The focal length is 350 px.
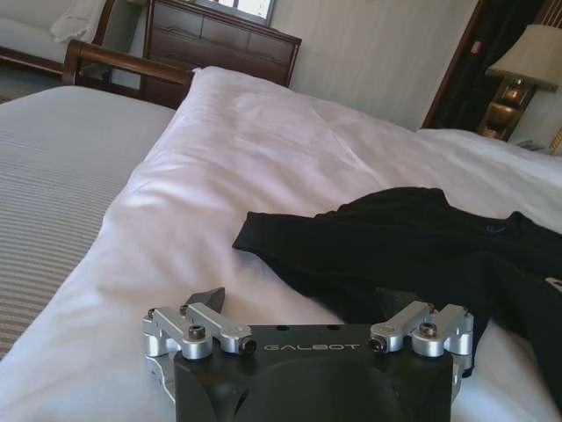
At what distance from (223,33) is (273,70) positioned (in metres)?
0.46

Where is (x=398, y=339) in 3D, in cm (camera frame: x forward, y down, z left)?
(12.5, 4.5, -4.2)

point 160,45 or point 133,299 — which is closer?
point 133,299

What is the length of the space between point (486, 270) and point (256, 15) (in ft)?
10.65

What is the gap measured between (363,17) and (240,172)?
10.840 ft

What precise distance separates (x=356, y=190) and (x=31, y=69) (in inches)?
107.45

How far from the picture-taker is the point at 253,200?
0.34 metres

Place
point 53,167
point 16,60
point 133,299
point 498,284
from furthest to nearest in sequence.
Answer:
point 16,60, point 53,167, point 498,284, point 133,299

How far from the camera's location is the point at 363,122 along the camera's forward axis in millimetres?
1026

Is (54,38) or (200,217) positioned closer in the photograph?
(200,217)

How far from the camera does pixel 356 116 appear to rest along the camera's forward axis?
1138 millimetres

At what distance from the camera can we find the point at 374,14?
310.9cm

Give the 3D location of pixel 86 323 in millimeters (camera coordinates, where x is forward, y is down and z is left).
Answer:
(179, 56, 102)

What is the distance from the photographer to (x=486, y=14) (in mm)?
3090

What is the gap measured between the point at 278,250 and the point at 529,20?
3.95 m

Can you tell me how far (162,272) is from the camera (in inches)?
8.40

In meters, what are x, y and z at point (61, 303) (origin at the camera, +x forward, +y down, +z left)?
(0.195, 0.050, 0.126)

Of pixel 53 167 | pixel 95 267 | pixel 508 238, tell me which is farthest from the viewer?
pixel 53 167

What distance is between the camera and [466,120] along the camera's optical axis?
11.302 feet

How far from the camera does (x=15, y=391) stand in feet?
0.48

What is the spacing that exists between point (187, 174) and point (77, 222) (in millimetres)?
279

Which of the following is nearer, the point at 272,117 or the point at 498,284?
the point at 498,284

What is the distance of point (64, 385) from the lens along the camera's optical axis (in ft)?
0.48
